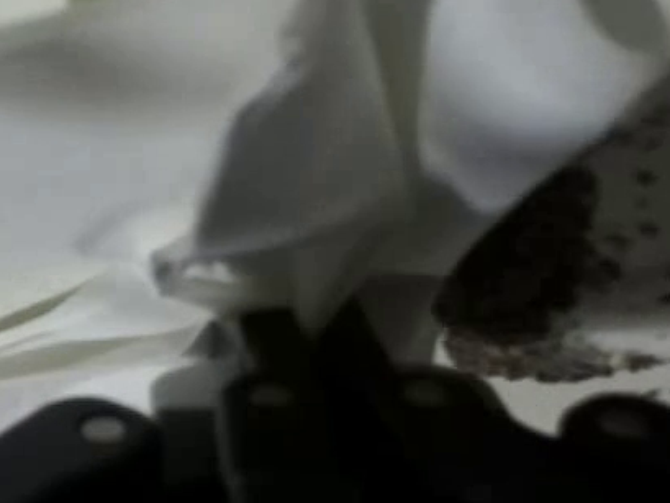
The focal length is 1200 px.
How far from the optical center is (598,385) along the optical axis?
19.7 centimetres

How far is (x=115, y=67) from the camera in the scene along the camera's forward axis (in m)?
0.134

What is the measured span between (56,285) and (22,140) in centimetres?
3.6

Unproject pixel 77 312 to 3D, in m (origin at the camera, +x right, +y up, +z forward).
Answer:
(-0.037, -0.009, 0.172)

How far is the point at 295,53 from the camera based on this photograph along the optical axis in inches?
5.17

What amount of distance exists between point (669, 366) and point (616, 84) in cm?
6.9

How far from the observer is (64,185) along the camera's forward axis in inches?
5.81

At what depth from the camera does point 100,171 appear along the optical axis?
0.145 m

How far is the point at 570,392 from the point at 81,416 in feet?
0.326

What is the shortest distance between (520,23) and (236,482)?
5.7cm

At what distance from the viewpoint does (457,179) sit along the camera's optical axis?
0.484 feet

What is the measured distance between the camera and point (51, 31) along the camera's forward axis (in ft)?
0.429

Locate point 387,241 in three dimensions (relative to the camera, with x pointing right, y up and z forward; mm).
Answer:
(6, 1, 152)

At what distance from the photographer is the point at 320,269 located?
0.150 meters

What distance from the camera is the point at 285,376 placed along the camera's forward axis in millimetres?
135

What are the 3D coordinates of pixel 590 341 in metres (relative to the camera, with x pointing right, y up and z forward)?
(0.035, -0.013, 0.186)
